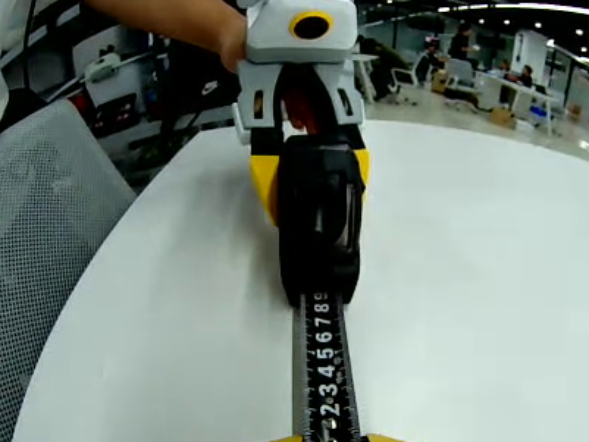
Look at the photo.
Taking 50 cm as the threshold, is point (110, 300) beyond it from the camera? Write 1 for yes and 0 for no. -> 0
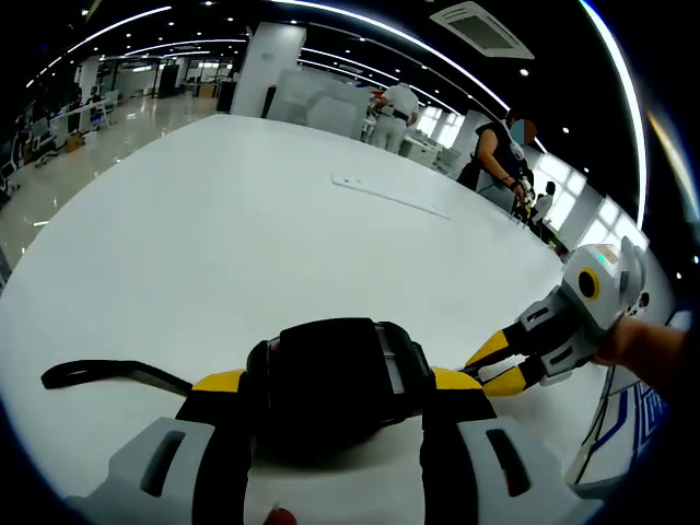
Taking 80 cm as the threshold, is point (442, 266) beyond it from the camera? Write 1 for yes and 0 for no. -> 0
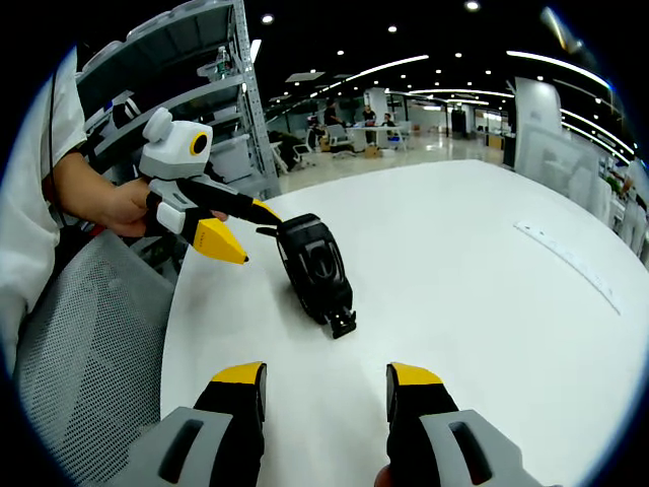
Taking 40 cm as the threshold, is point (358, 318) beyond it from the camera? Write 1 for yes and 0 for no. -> 0
